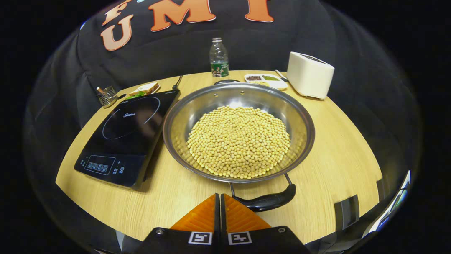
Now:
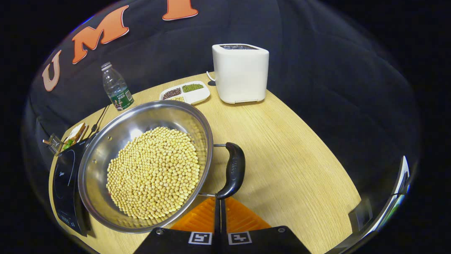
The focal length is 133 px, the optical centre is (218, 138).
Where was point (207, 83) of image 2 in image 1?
[281, 78]
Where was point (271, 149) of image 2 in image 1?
[330, 127]
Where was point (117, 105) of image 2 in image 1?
[217, 72]
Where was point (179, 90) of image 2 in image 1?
[259, 77]
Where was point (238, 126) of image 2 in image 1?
[310, 110]
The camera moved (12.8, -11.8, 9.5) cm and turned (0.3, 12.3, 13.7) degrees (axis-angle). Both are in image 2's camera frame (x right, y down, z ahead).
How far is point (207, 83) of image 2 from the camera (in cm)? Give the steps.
Match in image 1: (281, 78)
Lens distortion: too large to triangulate
Estimated depth ≈ 43.4 cm
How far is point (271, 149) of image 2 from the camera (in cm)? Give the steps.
Match in image 1: (330, 127)
Lens distortion: too large to triangulate
Estimated depth ≈ 22.7 cm
